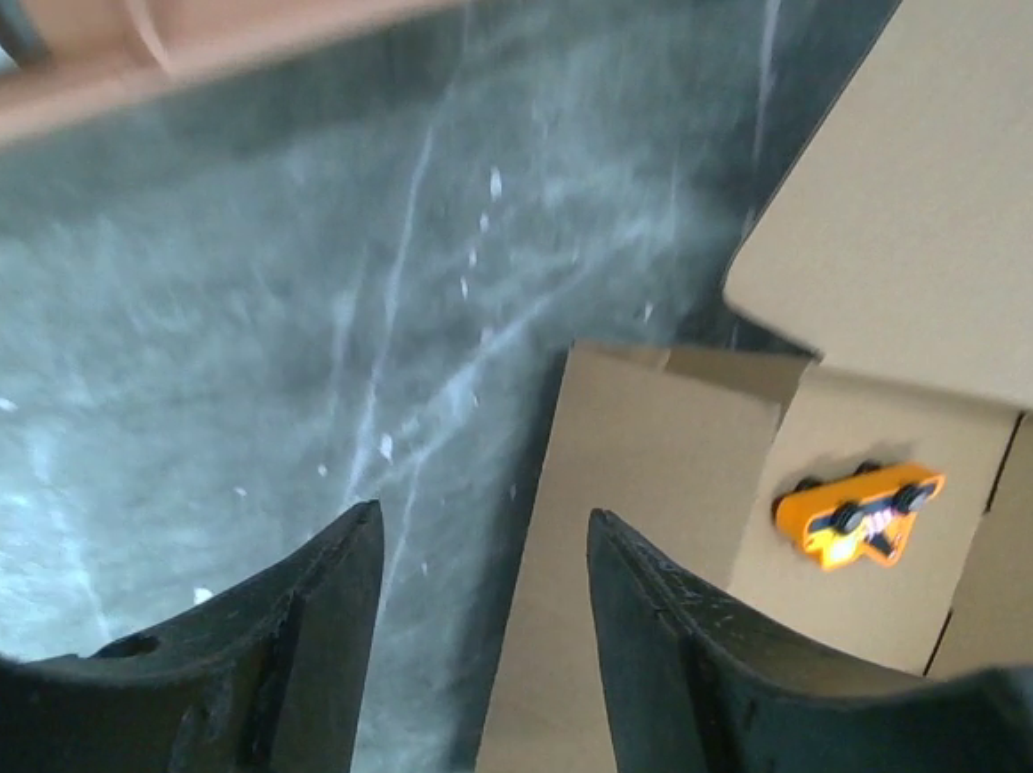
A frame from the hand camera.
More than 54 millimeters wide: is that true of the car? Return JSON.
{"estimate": false}
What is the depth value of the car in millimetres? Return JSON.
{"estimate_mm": 276}
